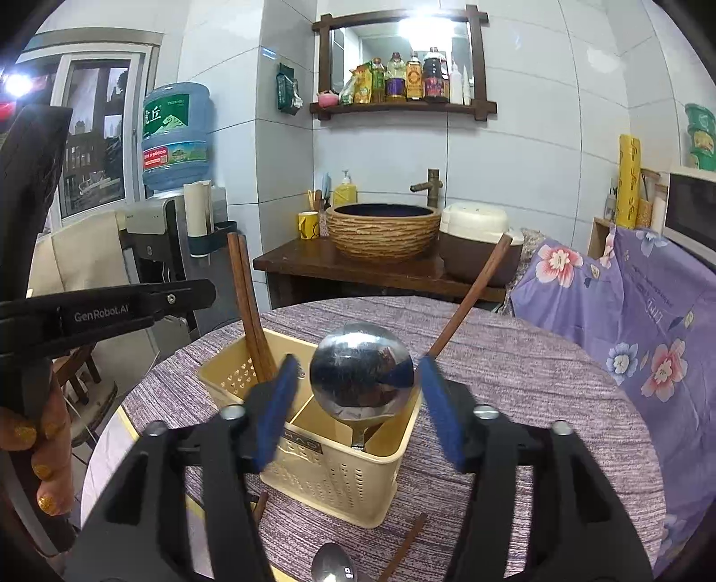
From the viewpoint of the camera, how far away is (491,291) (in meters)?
0.659

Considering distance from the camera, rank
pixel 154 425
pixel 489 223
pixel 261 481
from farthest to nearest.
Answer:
pixel 489 223 > pixel 261 481 > pixel 154 425

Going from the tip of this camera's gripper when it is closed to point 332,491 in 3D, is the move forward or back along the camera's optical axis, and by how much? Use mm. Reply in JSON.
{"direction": "forward", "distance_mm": 33}

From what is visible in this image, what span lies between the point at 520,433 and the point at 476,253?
2.042ft

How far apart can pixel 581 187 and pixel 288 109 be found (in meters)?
1.212

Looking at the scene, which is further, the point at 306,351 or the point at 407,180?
the point at 407,180

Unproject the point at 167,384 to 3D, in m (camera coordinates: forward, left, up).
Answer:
(0.329, 0.295, -0.146)

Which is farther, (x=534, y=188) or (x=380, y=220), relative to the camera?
(x=534, y=188)

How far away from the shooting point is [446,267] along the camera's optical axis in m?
0.714

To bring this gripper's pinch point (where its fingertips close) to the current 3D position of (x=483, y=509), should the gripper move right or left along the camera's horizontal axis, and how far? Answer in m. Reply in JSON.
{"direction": "right", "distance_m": 0.026}

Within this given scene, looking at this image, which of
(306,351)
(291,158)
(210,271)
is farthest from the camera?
(291,158)

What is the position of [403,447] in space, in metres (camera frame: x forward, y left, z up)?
(0.116, -0.021, -0.076)

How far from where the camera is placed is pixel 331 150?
3.639 feet

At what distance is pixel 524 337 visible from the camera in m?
0.434

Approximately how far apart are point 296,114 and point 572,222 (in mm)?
1238

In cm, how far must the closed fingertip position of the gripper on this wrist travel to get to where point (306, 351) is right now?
8.2

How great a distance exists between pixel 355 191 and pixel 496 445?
1.165 meters

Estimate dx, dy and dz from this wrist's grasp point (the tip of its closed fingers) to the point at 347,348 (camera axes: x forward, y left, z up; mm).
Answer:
(-14, 6, 11)

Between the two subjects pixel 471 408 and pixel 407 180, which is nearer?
pixel 471 408

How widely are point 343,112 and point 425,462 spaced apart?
1.214 meters

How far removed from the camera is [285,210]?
3.375 feet

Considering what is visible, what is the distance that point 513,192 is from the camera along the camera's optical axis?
93.8 cm

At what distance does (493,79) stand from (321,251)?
3.265 ft

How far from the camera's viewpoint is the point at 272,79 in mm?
754

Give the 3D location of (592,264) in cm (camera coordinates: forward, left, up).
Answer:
(55.7, -64.7, 6.7)

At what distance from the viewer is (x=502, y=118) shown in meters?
0.830

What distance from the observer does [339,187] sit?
109.6cm
